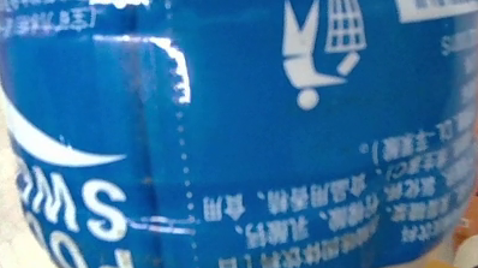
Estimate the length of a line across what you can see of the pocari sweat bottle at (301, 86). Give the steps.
Actual size ≈ 6.0 cm
Edges: (1, 86), (477, 86)
Size in pixels = 477 - 1 = 476 px
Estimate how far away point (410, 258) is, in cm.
5.8
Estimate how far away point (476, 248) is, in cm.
19.4
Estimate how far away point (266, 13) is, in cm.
4.7
